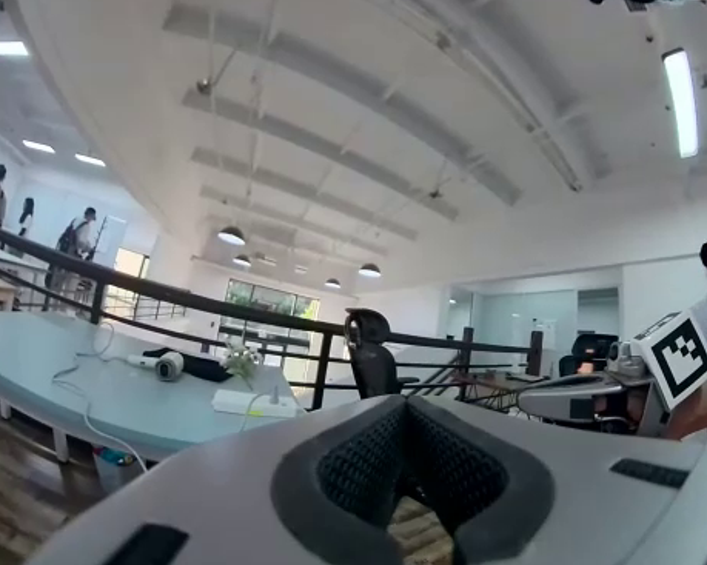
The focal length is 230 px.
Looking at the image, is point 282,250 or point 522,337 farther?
point 282,250

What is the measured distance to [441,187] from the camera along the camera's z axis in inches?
150.53

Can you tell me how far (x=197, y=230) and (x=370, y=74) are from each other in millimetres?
5695

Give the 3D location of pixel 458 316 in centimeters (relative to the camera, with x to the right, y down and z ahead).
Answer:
(245.9, 82.4, 510.7)

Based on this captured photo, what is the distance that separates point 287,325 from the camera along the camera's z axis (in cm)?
142.3

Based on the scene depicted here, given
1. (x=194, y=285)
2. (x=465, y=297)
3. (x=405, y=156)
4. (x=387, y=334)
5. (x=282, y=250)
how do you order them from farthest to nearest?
(x=282, y=250)
(x=194, y=285)
(x=465, y=297)
(x=405, y=156)
(x=387, y=334)

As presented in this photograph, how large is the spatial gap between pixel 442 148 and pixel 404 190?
1.422 meters

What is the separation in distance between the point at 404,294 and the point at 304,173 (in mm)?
3646

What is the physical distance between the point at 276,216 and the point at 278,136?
101.12 inches

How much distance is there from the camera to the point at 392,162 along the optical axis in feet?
12.098

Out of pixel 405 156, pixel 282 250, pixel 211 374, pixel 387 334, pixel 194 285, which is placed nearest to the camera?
pixel 211 374

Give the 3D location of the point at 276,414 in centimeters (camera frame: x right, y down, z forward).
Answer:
(-21.7, 35.3, 58.5)

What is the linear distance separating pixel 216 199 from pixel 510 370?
6519 millimetres

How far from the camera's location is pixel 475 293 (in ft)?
16.653

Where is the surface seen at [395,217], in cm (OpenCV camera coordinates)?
(96.9, -156.6, 541.5)

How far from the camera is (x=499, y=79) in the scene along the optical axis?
4.668 feet

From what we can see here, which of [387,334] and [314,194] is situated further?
[314,194]

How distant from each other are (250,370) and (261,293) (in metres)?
5.969

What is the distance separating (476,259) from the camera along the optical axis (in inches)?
161.37

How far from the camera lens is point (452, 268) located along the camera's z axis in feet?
15.132

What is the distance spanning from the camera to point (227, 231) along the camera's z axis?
412.2cm

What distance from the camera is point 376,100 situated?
2380 mm

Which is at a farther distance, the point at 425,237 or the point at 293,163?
the point at 425,237
